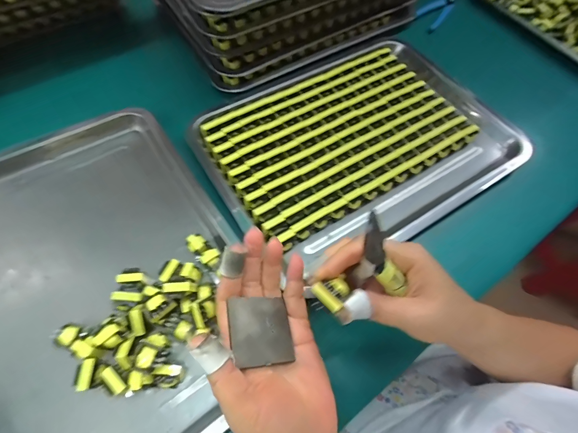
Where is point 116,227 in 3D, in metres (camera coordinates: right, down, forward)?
(-0.208, 0.014, 0.368)

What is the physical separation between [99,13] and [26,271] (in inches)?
19.08

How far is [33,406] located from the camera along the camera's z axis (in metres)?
0.27

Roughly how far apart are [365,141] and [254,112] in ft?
0.51

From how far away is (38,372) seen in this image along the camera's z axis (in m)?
0.28

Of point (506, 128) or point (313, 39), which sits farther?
point (313, 39)

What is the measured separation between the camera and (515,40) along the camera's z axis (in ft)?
1.73

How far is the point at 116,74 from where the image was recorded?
611mm

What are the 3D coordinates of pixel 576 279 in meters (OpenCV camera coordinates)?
(0.951, 0.207, 1.010)

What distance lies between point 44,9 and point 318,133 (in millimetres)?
473

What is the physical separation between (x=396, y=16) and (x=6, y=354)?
0.70 meters

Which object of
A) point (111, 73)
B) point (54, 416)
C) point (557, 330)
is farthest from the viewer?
point (111, 73)

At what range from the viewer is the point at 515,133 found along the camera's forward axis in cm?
40.9

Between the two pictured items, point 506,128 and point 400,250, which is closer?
point 400,250

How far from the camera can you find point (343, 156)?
39.2 centimetres

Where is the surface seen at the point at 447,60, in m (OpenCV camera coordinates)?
(0.411, -0.402, 0.789)

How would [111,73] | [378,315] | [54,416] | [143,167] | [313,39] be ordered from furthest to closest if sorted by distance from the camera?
1. [111,73]
2. [313,39]
3. [143,167]
4. [54,416]
5. [378,315]

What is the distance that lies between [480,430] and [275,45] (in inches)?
19.95

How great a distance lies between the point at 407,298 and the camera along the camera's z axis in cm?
21.9

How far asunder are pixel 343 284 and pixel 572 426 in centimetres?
19.1

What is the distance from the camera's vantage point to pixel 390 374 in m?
0.30

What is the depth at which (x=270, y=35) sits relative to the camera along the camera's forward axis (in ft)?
1.43

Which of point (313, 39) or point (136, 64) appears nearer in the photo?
point (313, 39)
